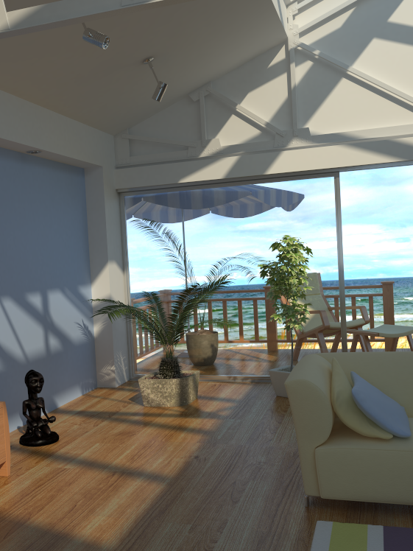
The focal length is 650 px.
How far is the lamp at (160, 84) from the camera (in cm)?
529.7
